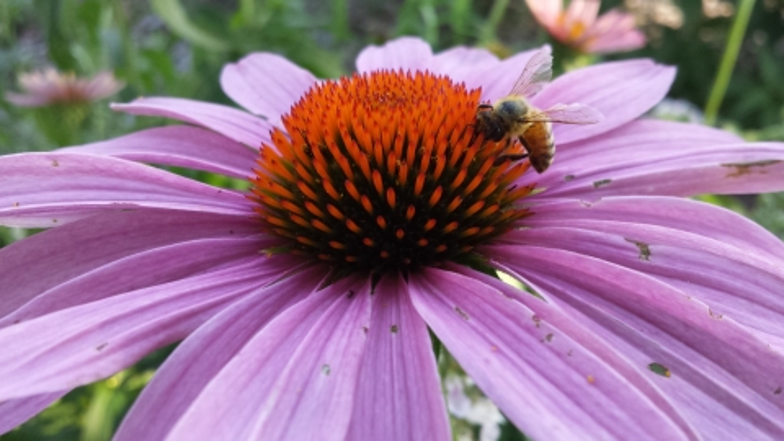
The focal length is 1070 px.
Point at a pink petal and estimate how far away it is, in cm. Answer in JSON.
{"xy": [583, 340], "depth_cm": 10.9}
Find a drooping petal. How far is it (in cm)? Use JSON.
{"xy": [629, 149], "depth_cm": 14.7}
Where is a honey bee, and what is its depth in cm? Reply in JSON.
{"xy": [530, 116], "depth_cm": 14.1}
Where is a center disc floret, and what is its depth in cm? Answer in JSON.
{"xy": [384, 173], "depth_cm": 13.5}
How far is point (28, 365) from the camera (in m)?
0.106
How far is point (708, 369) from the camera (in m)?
0.112
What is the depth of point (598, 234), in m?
0.127
